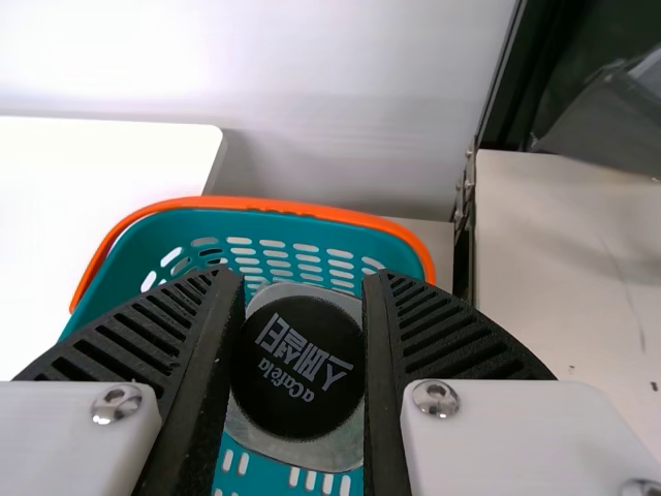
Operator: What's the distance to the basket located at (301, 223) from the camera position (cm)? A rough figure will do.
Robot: approximately 36 centimetres
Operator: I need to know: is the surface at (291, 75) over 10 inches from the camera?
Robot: yes
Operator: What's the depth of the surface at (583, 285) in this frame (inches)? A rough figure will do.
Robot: approximately 14 inches
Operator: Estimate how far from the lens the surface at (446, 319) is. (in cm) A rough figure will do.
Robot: approximately 10 centimetres
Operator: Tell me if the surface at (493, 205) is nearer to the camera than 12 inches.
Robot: no
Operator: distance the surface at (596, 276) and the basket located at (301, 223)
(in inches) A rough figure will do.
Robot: approximately 10 inches
